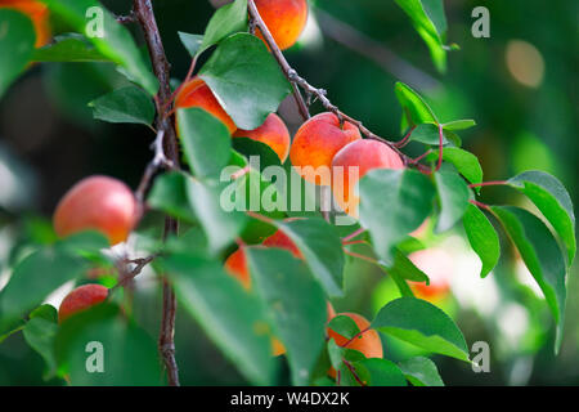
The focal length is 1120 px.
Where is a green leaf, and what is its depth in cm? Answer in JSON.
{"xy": [538, 256], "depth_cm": 61.9}
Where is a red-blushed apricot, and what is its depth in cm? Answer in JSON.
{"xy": [98, 209], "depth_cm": 55.6}
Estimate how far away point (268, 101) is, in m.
0.66
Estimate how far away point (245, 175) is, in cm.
59.6
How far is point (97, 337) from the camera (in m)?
0.53
